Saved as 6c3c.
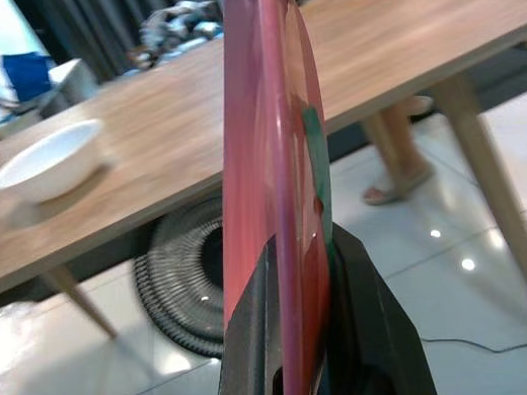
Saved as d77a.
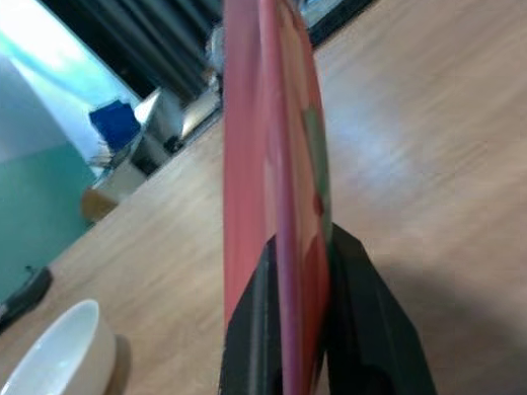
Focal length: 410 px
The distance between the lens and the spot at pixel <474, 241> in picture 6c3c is 104.8 cm.
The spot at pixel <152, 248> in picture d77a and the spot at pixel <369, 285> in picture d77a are 42.7 cm apart.
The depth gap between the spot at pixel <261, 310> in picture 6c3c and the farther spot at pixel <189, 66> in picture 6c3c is 81.1 cm.
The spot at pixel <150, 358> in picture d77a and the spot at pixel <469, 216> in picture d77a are 23.8 cm apart.
